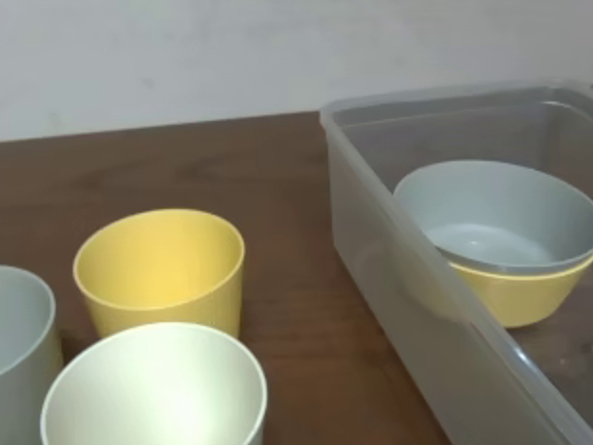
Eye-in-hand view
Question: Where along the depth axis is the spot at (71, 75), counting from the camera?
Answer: 55 centimeters.

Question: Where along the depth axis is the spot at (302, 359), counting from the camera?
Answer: 34 centimeters.

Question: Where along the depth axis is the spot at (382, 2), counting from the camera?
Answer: 58 centimeters.

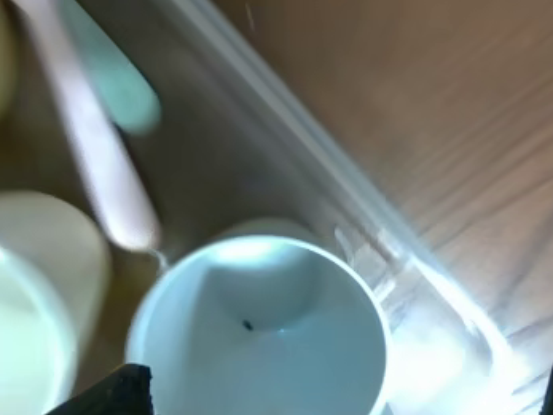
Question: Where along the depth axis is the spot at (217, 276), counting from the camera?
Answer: 23 centimeters.

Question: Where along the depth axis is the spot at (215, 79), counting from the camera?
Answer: 23 centimeters.

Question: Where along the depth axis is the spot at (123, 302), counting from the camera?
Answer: 24 centimeters.

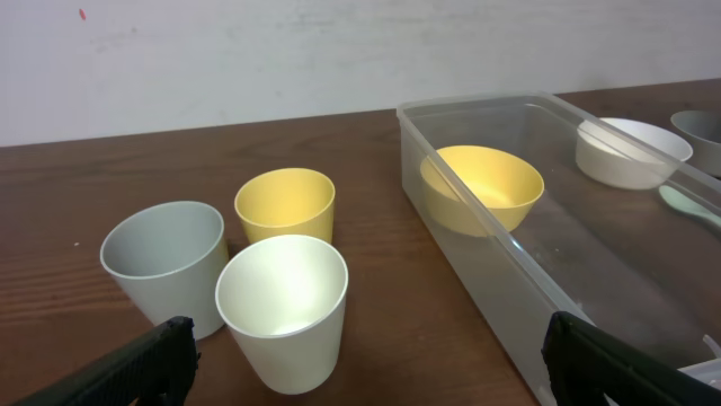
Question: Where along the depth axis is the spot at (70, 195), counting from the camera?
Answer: 42 centimeters.

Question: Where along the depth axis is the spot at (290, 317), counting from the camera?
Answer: 27 centimeters.

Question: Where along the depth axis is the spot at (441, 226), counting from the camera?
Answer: 32 centimeters.

